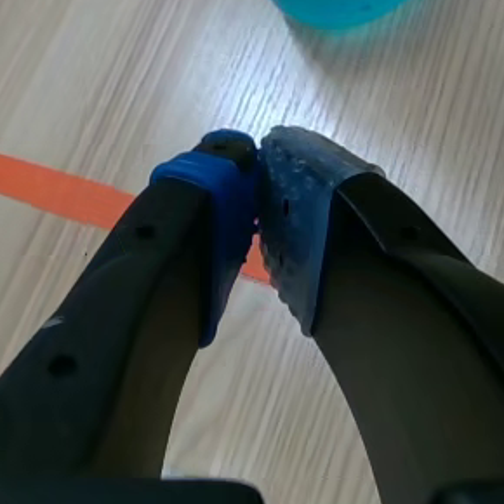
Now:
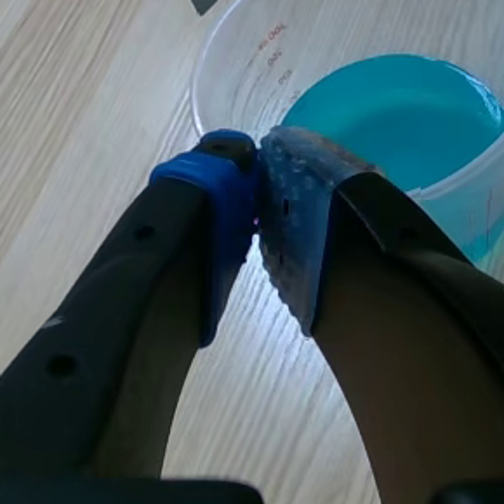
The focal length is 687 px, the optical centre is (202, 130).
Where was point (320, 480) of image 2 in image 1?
hidden
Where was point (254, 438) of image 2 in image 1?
hidden
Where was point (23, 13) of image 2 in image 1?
out of view
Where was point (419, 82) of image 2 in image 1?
out of view
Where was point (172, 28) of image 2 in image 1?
out of view
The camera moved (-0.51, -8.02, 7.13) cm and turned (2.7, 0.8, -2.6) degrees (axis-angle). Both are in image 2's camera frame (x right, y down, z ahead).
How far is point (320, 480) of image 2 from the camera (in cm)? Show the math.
Same point in image 1: hidden, so can't triangulate
Depth by eye ~ 21.2 cm
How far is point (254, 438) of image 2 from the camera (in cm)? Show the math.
Same point in image 1: hidden, so can't triangulate
Depth by eye ~ 22.6 cm
